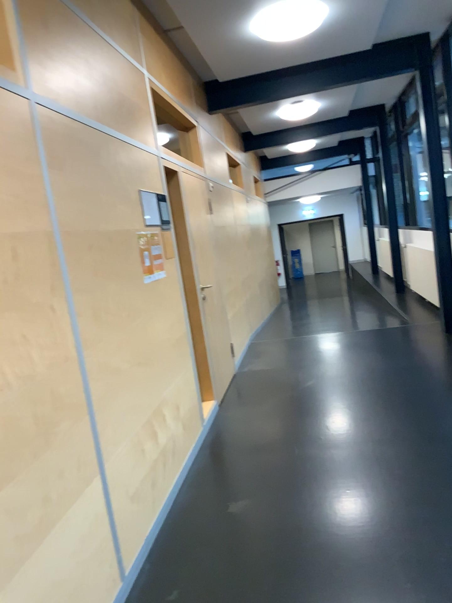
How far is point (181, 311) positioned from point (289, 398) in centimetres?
122

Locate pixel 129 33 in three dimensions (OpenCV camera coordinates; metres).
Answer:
(-0.63, -1.72, 3.28)

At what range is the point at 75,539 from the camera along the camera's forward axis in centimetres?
182

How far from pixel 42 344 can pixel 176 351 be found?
175 centimetres

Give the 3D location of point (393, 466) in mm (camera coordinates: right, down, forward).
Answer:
(940, 958, 2799)

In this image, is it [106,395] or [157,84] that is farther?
[157,84]

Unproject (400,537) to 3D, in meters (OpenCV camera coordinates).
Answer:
(0.77, 1.06, 2.19)

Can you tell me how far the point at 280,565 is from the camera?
2133 millimetres

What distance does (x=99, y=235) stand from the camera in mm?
2402

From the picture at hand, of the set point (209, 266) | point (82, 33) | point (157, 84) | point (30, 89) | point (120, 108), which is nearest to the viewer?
point (30, 89)

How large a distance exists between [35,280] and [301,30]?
3.46 metres

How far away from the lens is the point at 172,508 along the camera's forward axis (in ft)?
8.92

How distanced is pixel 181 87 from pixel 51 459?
3.80 meters

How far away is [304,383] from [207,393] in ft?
2.87

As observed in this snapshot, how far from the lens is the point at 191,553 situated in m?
2.31

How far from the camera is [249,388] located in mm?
4594

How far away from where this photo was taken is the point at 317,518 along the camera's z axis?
242 cm

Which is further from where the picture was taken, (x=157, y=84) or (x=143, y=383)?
(x=157, y=84)

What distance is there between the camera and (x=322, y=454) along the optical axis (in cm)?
308

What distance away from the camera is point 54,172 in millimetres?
2020

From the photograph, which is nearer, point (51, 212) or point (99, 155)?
point (51, 212)

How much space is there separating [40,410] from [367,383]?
122 inches

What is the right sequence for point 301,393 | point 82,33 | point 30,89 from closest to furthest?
point 30,89
point 82,33
point 301,393
